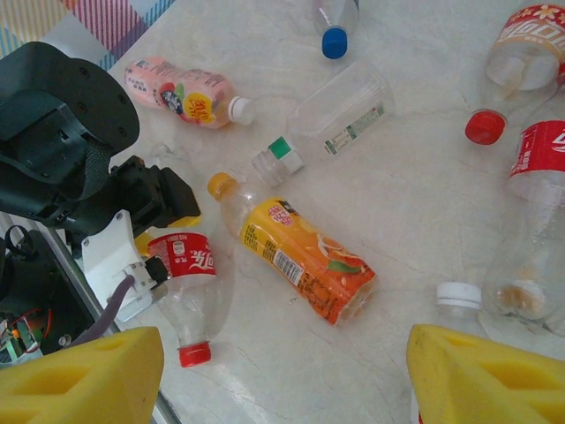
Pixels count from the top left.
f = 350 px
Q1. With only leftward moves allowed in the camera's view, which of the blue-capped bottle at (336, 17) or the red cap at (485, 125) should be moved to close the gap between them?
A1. The red cap.

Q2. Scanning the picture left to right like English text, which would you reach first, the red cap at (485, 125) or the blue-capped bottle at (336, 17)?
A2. The blue-capped bottle.

